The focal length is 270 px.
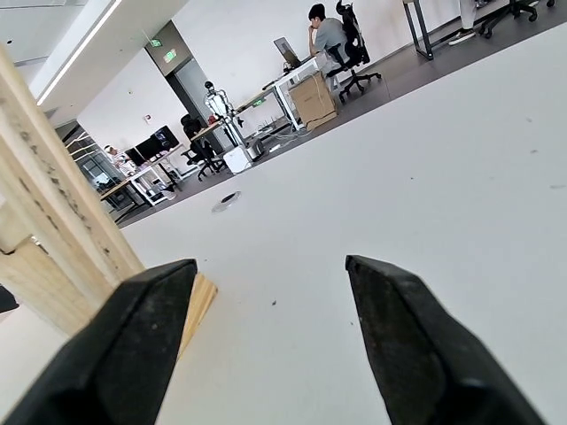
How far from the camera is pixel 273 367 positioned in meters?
0.160

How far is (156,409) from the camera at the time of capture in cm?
7.1

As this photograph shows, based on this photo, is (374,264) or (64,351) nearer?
(64,351)

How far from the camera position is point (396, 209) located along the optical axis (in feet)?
0.695

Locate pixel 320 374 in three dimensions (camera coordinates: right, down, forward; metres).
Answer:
(0.021, 0.073, 0.140)

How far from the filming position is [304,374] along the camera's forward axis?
5.73 inches

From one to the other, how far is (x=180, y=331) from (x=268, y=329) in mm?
109

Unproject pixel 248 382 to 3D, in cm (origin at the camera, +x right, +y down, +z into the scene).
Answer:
(-1.8, 8.8, 16.1)

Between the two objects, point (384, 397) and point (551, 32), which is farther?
point (551, 32)

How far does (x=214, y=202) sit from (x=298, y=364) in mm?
380

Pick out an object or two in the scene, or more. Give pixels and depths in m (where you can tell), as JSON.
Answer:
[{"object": "seat board", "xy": [199, 301], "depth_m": 0.234}, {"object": "slanting leg", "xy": [53, 187]}]

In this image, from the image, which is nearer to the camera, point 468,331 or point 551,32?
point 468,331

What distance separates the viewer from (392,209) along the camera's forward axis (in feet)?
0.703

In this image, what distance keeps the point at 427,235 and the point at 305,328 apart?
0.331 ft

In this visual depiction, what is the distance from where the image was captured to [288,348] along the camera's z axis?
16.4 cm

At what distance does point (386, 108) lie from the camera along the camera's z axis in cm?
37.8

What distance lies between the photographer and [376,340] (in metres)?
0.077

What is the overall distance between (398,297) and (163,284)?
2.45 inches
